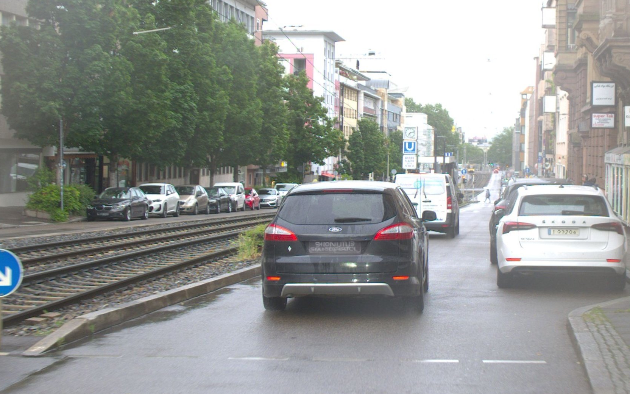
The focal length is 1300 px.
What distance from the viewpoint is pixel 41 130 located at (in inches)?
2132

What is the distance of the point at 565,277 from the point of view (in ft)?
56.1

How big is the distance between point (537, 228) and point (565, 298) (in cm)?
114

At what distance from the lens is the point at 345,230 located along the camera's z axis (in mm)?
13438

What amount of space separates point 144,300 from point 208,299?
83 cm

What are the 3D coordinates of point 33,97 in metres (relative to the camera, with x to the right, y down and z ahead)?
(-11.51, -4.05, 52.95)

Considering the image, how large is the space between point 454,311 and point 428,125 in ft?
188

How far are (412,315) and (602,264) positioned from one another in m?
3.70

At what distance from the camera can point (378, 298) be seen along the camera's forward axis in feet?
43.8

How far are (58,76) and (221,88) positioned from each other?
24497 millimetres

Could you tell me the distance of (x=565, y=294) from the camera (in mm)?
17096

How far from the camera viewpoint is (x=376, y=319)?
1416 cm

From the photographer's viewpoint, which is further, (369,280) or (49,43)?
(49,43)

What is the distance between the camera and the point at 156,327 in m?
14.0

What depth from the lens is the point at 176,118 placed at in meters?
62.1

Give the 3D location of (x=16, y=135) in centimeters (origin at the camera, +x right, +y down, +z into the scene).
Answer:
(-1359, -279, 5916)

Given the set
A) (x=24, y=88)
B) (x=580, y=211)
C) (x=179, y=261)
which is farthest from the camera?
(x=24, y=88)

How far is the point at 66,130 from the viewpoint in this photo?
54816 mm

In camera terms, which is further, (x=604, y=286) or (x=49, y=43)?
(x=49, y=43)

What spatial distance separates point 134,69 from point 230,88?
73.5ft

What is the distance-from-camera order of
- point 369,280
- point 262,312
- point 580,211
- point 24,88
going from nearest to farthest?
point 369,280 → point 262,312 → point 580,211 → point 24,88

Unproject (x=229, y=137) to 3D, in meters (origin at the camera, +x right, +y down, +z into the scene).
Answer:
(-5.13, -3.56, 78.11)

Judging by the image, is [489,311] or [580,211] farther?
[580,211]
